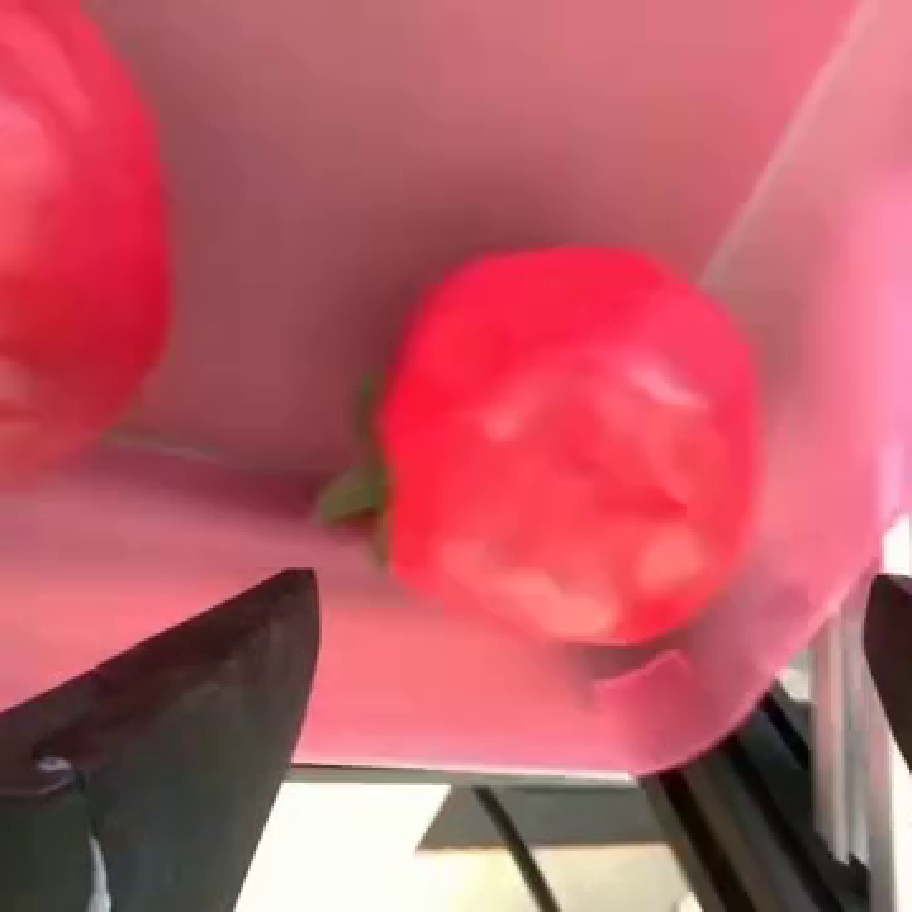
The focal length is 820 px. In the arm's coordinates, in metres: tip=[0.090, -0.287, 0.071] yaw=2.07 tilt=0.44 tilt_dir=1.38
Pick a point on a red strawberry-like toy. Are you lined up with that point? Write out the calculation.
Red strawberry-like toy: pixel (566, 444)
Spot straight below the gripper: (503, 500)
Offset right in the image ≈ 0.010 m
Offset up in the image ≈ 0.008 m
Image right, in the arm's axes = (cos(yaw), sin(yaw)) = (cos(2.07), sin(2.07)) = (-0.479, 0.878)
Image up, in the arm's axes = (-sin(yaw), cos(yaw)) = (-0.878, -0.479)
Move = offset right × image right + offset up × image up = 0.010 × (-0.479, 0.878) + 0.008 × (-0.878, -0.479) = (-0.012, 0.005) m
New position = tip + move = (0.090, -0.287) + (-0.012, 0.005) = (0.078, -0.282) m
Length of the move = √((-0.012)² + 0.005²) = 0.013 m
Lined up (within 0.02 m)? 0.013 < 0.02, so yes
